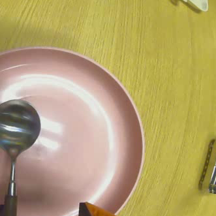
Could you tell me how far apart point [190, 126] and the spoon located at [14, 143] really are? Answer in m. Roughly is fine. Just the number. 0.26
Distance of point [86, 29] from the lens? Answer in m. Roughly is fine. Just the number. 0.25
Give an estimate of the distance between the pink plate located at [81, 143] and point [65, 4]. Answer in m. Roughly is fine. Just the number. 0.20
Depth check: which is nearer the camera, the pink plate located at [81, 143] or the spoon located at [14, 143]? spoon
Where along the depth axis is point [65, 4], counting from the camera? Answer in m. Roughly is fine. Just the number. 0.25
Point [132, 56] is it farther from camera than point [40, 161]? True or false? True
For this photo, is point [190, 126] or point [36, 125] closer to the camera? point [36, 125]
